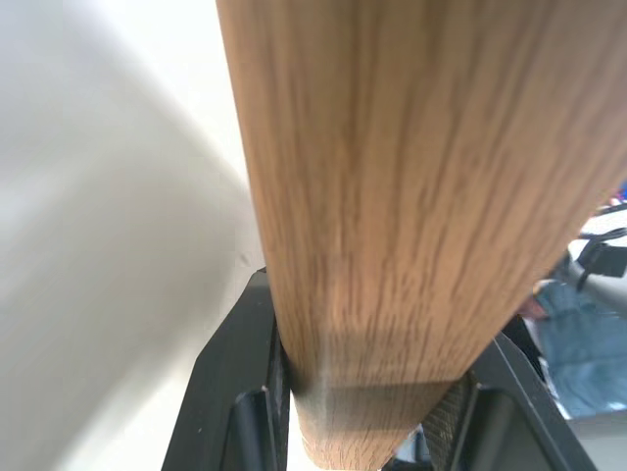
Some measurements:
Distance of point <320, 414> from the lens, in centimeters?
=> Approx. 6.8 centimeters
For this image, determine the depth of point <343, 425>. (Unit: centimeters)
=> Approx. 7.1 centimeters
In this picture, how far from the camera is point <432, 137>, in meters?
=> Approx. 0.033 meters
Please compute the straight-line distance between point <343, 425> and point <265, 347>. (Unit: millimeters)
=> Approx. 24 millimeters
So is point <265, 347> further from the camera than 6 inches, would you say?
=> No
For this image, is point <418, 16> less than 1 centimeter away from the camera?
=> No
